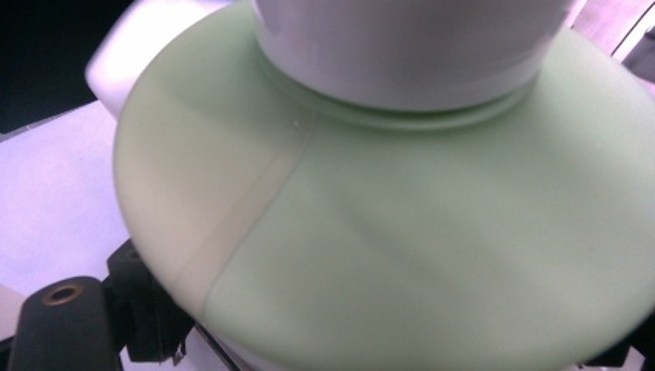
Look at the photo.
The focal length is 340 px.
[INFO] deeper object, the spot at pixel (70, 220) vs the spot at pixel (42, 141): spot at pixel (42, 141)
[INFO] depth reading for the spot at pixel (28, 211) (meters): 0.282
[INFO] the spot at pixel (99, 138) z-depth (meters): 0.337
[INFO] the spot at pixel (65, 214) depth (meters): 0.282
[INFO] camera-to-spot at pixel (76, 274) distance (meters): 0.251
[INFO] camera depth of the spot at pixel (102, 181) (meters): 0.304
